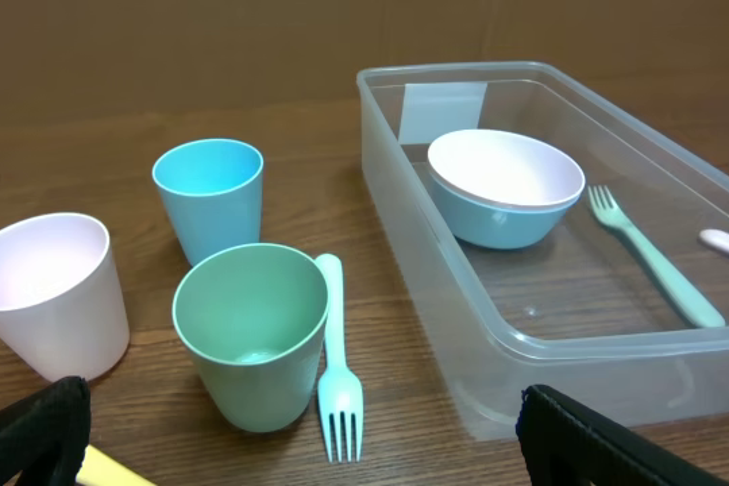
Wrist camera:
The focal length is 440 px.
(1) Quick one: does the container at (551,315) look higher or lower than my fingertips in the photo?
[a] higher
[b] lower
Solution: a
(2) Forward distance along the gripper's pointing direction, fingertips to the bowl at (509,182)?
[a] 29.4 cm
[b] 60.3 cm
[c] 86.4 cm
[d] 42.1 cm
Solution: a
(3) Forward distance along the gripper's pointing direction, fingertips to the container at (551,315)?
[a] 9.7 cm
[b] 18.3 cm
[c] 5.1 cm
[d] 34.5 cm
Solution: b
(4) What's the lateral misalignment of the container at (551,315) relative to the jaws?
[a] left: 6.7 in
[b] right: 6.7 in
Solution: b
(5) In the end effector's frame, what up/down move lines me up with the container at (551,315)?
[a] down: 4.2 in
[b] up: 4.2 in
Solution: a
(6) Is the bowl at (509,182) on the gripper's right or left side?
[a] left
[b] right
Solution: b
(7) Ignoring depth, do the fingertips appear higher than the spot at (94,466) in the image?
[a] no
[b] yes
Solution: b
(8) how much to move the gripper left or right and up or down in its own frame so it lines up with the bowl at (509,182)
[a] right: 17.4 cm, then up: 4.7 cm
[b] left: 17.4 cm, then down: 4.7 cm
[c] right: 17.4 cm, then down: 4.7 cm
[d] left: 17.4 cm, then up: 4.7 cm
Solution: c
